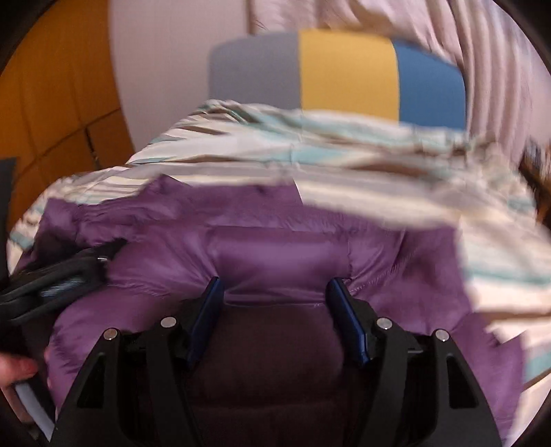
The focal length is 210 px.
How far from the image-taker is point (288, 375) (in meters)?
0.07

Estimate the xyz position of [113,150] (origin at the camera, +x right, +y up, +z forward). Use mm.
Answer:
(-1159, 568, 1109)

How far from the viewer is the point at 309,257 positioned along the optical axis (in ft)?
0.37

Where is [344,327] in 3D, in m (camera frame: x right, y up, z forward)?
(0.030, -0.042, 0.082)

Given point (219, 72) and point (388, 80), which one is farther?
point (219, 72)

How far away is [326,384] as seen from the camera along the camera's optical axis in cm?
6.4

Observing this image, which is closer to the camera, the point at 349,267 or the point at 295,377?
the point at 295,377

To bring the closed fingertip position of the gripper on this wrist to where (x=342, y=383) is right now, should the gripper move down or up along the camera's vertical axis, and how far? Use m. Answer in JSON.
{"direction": "down", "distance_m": 0.023}

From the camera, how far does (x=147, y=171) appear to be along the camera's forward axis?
33.4 centimetres

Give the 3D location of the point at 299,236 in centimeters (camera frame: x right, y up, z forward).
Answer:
(1.4, -0.3, 12.0)

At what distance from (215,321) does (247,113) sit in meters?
0.74

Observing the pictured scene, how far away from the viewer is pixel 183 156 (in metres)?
0.39

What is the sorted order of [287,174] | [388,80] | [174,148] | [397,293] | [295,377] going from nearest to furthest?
1. [295,377]
2. [397,293]
3. [287,174]
4. [174,148]
5. [388,80]

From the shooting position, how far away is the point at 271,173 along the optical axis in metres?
0.28

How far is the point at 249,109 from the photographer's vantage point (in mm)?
671

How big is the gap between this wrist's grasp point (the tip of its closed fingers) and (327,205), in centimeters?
12.8

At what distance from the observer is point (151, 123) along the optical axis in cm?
116.7

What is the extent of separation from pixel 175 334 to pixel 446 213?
0.946ft

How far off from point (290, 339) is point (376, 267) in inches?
2.64

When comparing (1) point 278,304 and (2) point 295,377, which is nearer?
(2) point 295,377

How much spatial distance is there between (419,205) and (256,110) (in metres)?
0.65

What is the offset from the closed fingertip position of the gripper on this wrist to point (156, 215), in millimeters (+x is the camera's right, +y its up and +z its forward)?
(-98, 48, 24)

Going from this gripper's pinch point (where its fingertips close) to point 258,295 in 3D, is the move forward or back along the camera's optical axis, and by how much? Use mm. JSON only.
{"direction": "back", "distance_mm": 19}

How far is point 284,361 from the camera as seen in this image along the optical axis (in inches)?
2.98

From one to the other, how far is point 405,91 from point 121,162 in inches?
69.54

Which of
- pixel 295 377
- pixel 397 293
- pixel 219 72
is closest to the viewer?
pixel 295 377
